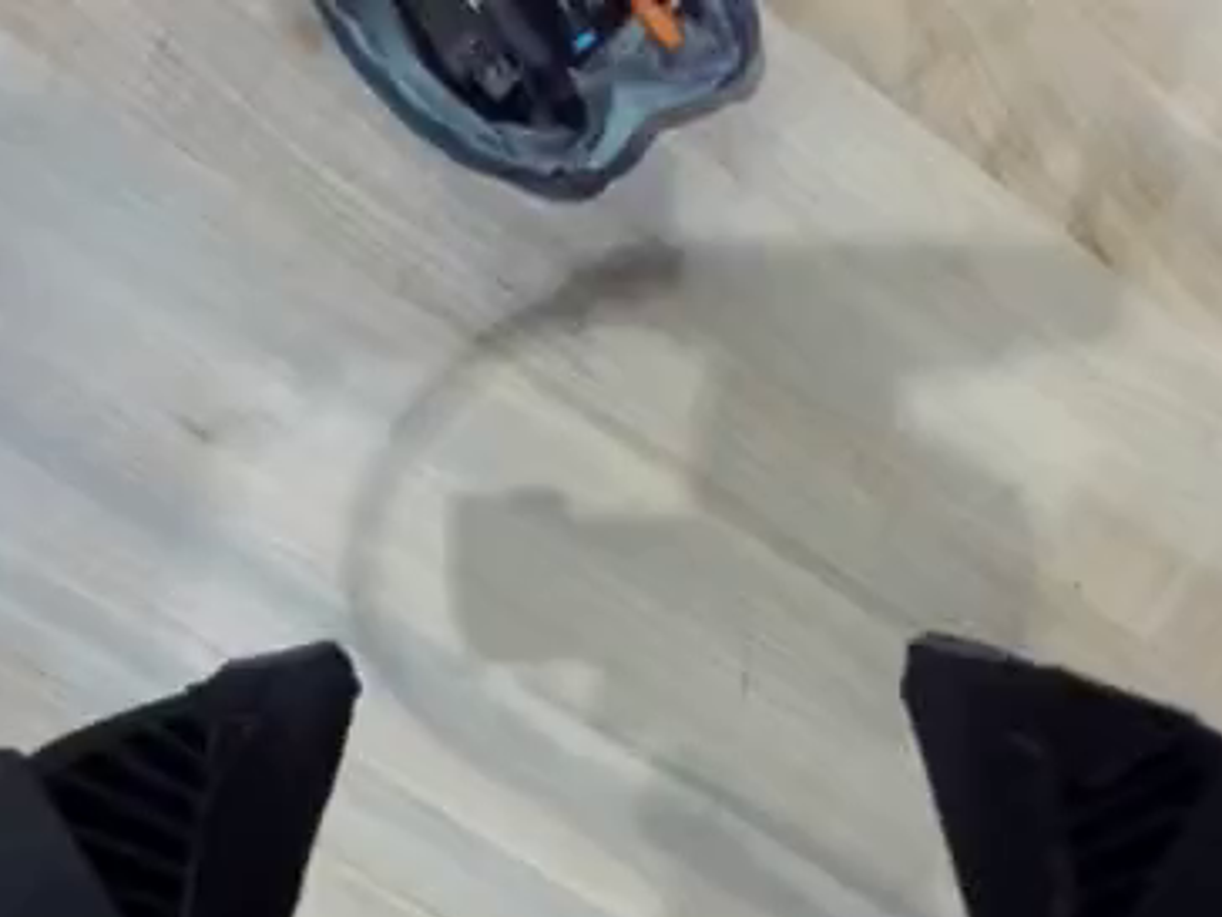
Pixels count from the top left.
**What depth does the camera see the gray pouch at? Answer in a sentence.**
The gray pouch is at a depth of 35.2 centimeters.

